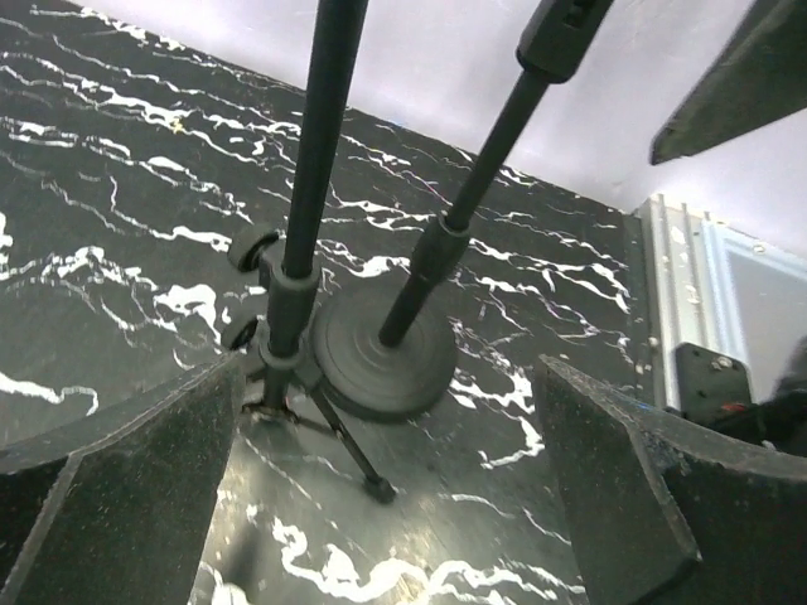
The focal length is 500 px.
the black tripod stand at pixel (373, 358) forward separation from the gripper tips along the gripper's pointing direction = 10.9 cm.
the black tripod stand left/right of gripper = Left.
